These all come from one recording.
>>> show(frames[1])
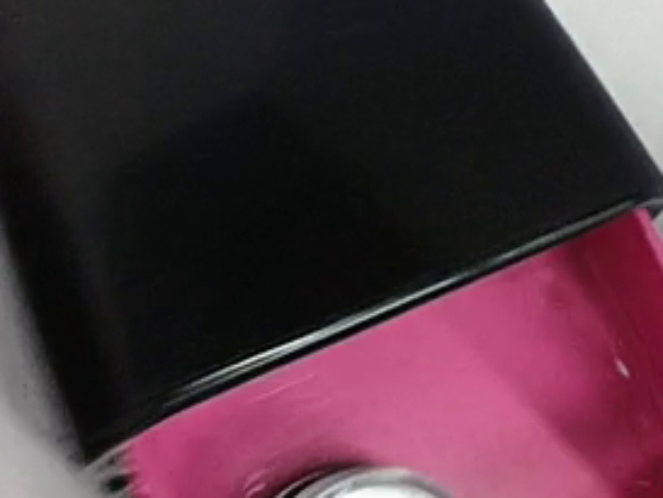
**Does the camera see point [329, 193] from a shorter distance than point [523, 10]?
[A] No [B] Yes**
B

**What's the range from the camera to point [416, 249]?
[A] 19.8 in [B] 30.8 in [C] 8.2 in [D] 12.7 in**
C

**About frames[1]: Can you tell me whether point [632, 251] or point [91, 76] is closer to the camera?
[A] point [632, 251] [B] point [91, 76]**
B

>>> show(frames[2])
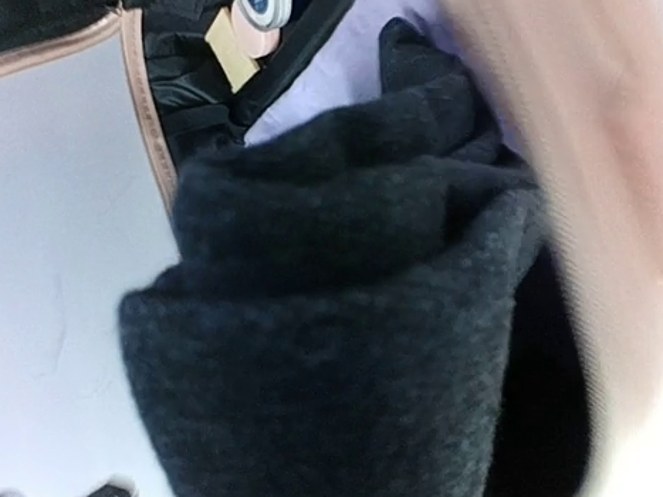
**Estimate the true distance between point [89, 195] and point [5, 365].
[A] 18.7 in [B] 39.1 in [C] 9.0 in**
C

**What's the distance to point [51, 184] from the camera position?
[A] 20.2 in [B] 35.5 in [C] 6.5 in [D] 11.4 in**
A

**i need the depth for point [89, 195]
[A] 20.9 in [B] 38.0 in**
A

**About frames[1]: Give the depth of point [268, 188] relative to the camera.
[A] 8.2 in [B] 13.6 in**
A

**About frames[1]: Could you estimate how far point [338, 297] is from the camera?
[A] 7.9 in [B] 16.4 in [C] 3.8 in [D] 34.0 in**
A

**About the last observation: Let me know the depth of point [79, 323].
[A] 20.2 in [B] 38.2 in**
A

